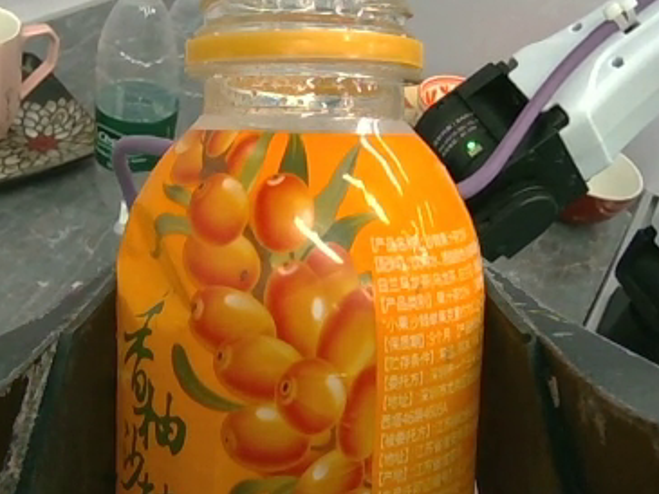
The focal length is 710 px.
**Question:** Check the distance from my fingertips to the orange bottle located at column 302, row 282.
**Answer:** 54 millimetres.

